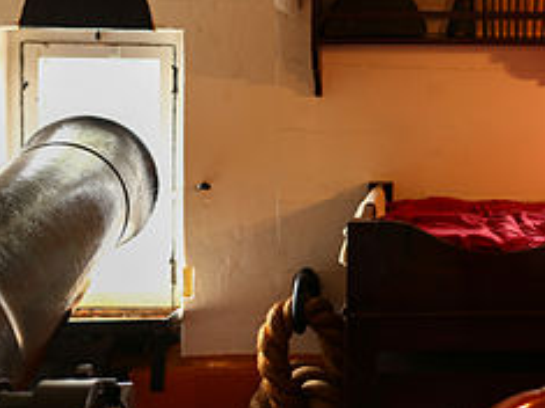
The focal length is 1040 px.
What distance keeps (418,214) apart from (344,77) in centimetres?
78

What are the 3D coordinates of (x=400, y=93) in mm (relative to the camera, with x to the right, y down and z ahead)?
(481, -414, 3872)

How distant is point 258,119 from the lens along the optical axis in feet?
12.9

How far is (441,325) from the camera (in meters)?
2.71

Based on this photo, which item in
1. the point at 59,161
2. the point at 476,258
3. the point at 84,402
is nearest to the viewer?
the point at 84,402

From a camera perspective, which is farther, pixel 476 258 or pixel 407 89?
pixel 407 89

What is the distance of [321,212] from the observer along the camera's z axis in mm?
3924

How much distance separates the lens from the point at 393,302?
8.92 feet

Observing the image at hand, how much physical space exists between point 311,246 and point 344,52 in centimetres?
74

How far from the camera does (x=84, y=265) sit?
1992mm

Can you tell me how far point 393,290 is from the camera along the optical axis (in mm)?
2716

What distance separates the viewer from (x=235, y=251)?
397cm

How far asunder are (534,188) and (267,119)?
1.04m

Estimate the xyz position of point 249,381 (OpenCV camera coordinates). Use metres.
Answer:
(-0.08, 0.66, 3.93)

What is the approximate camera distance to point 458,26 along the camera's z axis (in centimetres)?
375

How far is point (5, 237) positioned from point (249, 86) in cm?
238

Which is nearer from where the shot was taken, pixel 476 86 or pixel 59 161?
pixel 59 161

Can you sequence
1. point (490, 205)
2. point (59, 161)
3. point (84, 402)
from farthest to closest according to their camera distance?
point (490, 205)
point (59, 161)
point (84, 402)

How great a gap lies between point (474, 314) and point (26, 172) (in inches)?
48.5

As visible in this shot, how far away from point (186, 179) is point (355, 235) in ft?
4.48

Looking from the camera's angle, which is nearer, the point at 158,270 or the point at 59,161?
the point at 59,161

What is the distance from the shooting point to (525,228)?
2968 millimetres

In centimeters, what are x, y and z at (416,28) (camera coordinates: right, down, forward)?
(53, -64, 377)
